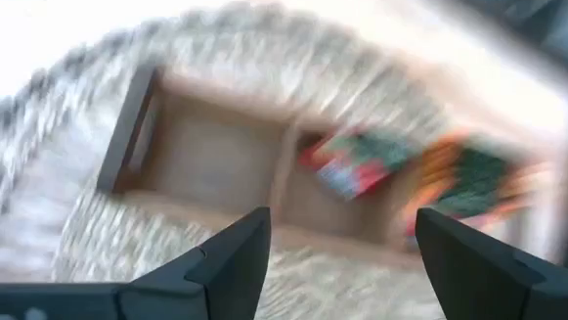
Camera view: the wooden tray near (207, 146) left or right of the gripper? left
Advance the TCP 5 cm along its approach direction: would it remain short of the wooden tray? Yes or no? yes
